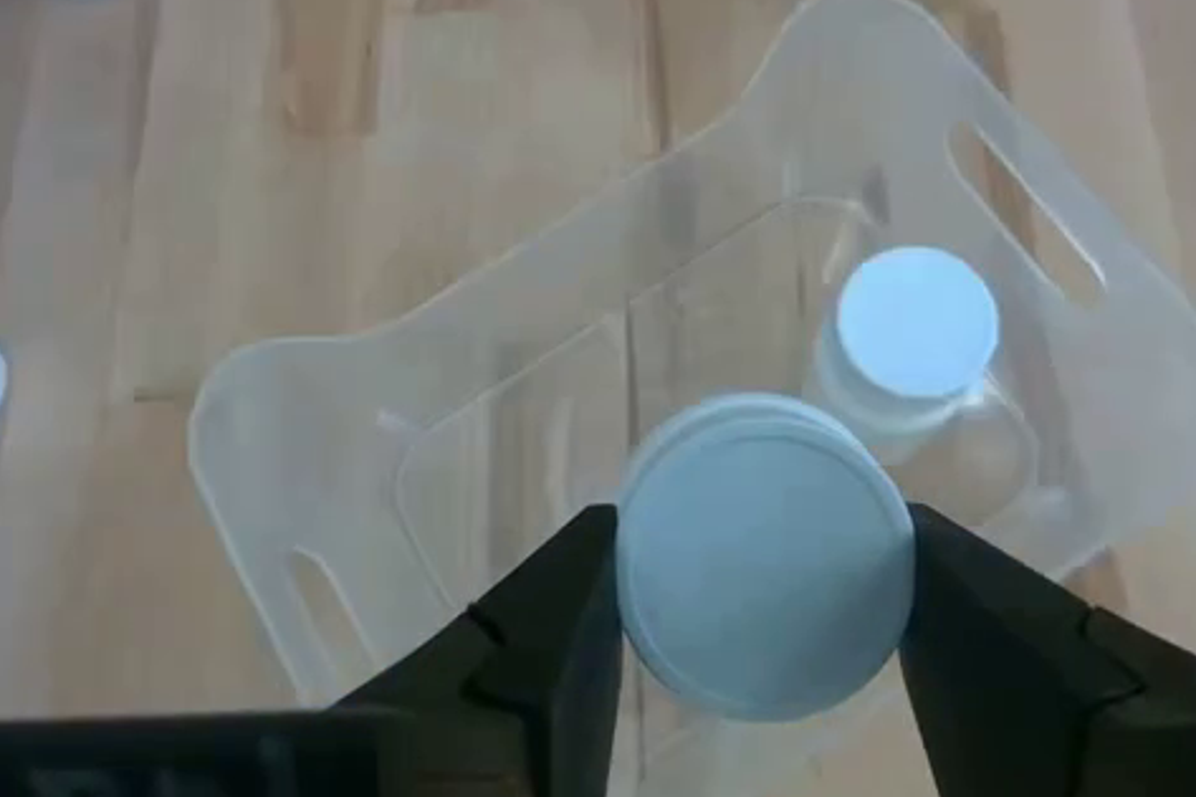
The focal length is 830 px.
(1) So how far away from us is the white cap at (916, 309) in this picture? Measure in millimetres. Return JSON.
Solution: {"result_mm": 186}
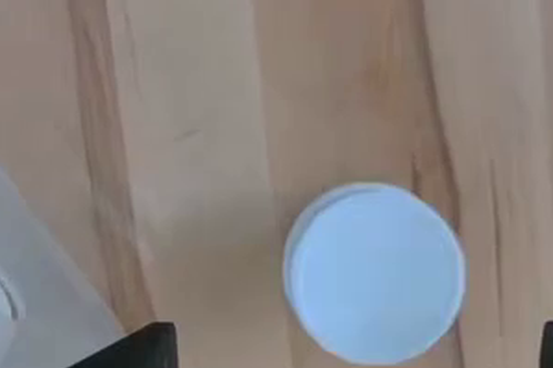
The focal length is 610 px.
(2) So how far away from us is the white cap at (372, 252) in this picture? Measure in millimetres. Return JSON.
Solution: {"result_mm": 131}
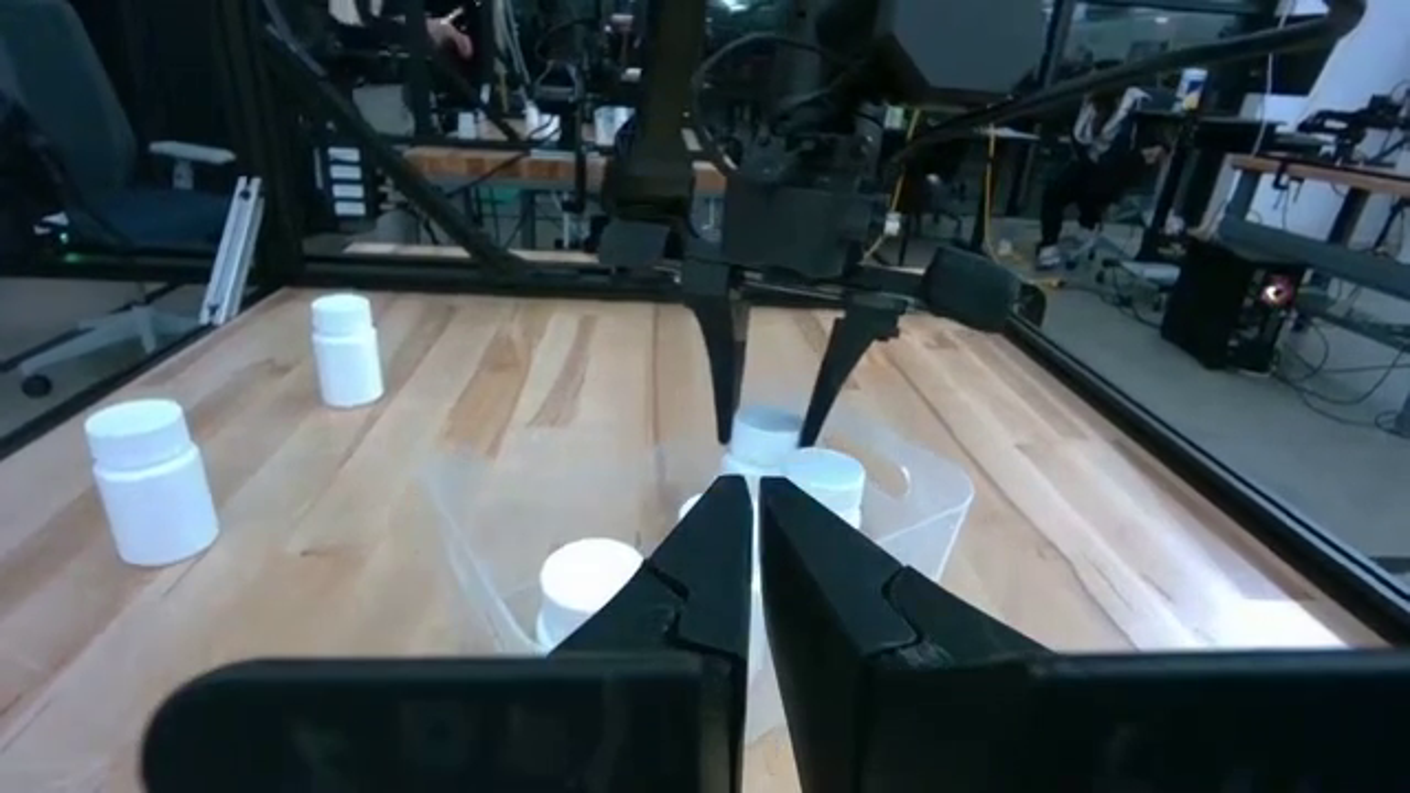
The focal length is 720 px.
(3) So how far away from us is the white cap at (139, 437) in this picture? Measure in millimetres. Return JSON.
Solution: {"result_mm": 317}
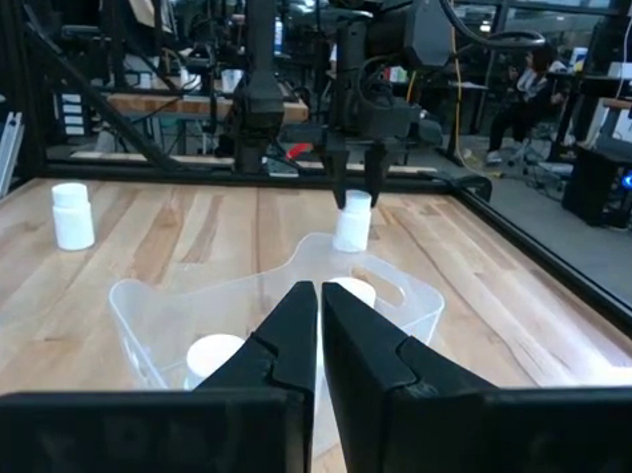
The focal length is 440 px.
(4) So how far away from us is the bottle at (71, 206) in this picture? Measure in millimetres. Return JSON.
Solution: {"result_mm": 484}
